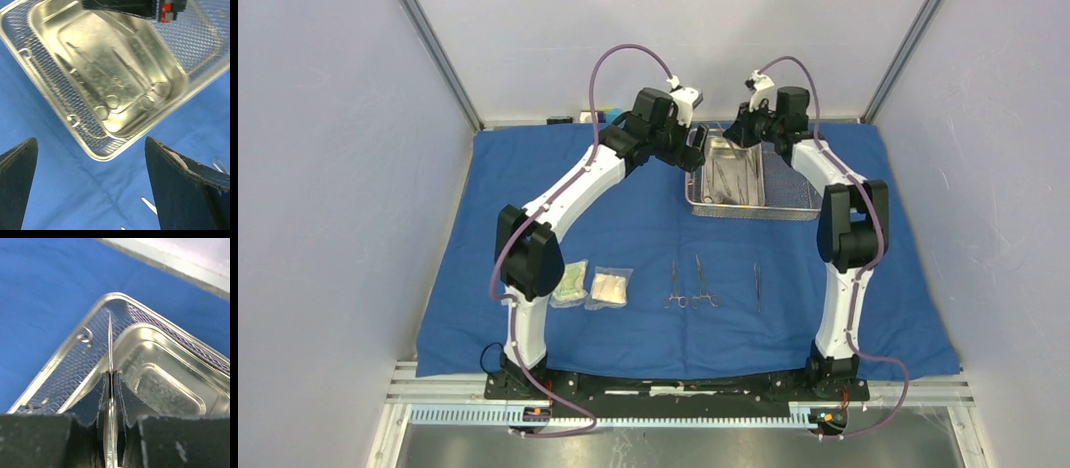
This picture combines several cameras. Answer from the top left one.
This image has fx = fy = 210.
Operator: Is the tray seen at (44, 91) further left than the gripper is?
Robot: yes
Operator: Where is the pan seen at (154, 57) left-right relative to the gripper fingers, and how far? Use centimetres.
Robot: right 11.1 cm
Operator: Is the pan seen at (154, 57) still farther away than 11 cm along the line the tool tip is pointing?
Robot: yes
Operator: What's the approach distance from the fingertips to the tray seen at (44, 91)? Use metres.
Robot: approx. 0.118 m
